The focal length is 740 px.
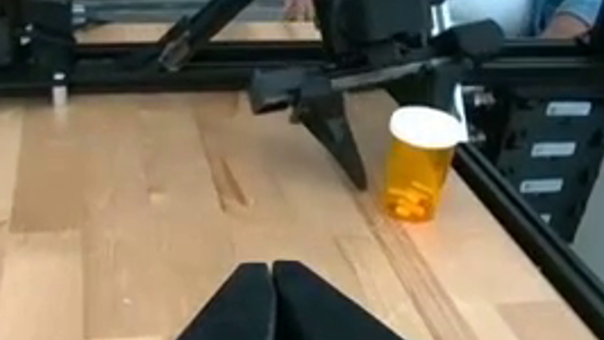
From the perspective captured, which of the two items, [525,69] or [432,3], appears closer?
[432,3]

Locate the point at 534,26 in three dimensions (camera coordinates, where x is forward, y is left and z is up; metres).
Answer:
(1.452, -0.423, 0.268)

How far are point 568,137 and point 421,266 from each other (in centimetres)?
36.3

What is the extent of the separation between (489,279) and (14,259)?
0.29 metres

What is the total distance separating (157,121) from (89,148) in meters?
0.07

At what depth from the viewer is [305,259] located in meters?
0.46

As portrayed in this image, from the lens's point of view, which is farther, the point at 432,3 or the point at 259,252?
the point at 432,3

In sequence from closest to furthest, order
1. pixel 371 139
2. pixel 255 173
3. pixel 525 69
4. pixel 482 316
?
pixel 482 316
pixel 255 173
pixel 371 139
pixel 525 69

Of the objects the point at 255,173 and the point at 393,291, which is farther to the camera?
the point at 255,173

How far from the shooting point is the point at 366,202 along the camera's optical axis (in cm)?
52.7

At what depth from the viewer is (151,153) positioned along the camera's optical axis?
0.55 meters

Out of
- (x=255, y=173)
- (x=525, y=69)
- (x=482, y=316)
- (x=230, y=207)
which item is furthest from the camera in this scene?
(x=525, y=69)

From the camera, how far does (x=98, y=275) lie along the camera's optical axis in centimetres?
41.8

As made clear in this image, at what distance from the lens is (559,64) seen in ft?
2.41

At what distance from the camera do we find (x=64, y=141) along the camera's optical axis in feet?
1.80

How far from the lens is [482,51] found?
21.89 inches

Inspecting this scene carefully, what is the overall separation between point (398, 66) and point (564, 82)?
0.816 ft

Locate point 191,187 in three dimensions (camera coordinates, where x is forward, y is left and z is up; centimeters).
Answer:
(51.5, 7.9, -1.2)

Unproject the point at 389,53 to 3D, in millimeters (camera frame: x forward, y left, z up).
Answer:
(550, -61, 85)

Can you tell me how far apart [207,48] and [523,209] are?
313 millimetres

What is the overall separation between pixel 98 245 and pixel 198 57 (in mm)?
277

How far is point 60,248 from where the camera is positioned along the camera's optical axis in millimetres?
434

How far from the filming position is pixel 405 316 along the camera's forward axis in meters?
0.43
